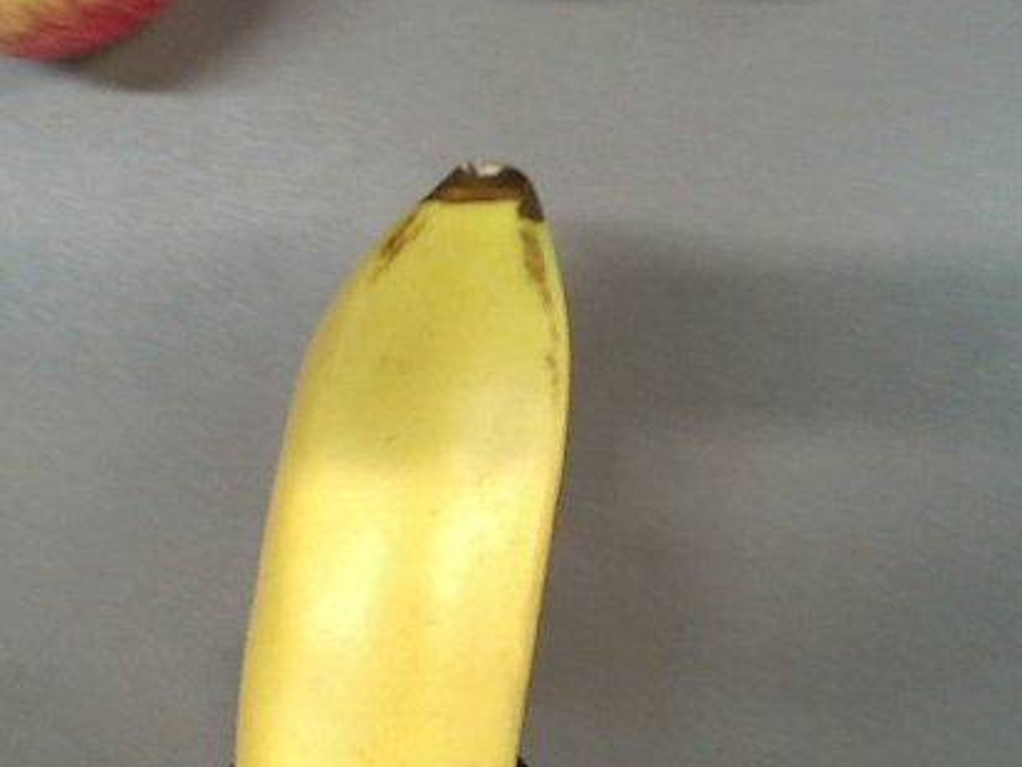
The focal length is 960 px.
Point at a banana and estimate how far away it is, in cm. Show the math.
Position in the image: (389, 649)
Edge pixels: (255, 594), (538, 617)
Apparent span = √((538 − 255)² + (617 − 594)²) = 284 px
True span ≈ 3.4 cm
Depth = focal length × true span ÷ apparent span = 960 × 3.4 ÷ 284 = 11.5 cm
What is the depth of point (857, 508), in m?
0.191
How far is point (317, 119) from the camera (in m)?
0.185
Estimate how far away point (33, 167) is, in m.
0.191
